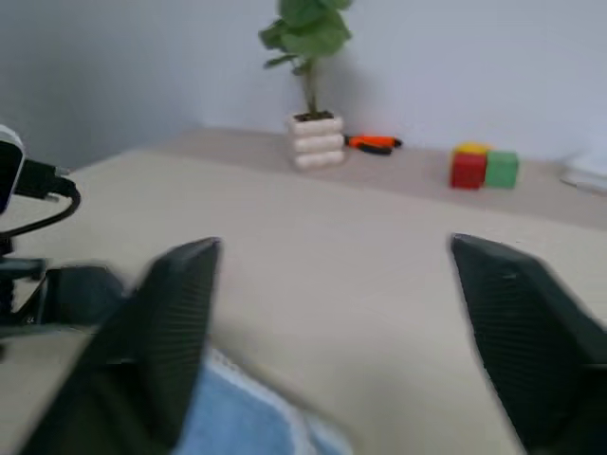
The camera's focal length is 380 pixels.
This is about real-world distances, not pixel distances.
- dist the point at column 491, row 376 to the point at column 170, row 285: 2.7 in
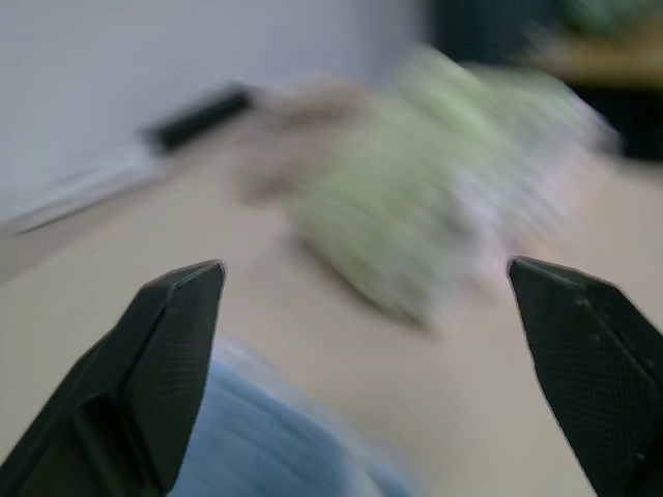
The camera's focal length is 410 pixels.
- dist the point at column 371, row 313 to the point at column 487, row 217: 3.6 in
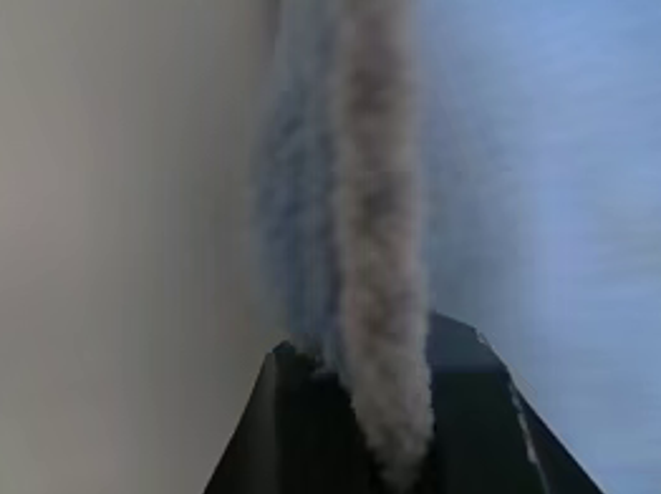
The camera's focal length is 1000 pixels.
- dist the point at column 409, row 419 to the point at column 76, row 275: 2.6 in
